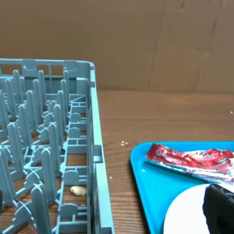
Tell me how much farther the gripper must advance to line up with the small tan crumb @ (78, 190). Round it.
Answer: 14 cm.
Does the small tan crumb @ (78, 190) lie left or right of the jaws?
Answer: Left.
